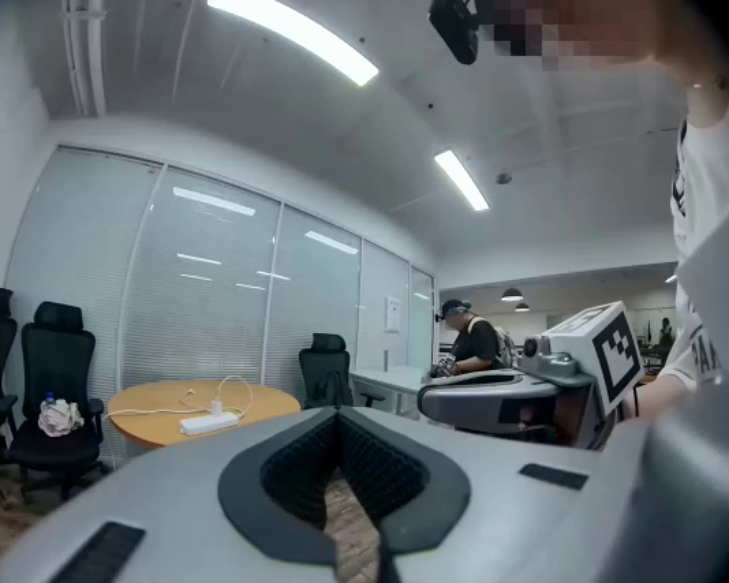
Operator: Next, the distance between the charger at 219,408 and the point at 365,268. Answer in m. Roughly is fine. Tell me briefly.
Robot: The real-world distance between the charger at 219,408 and the point at 365,268 is approximately 2.1 m.
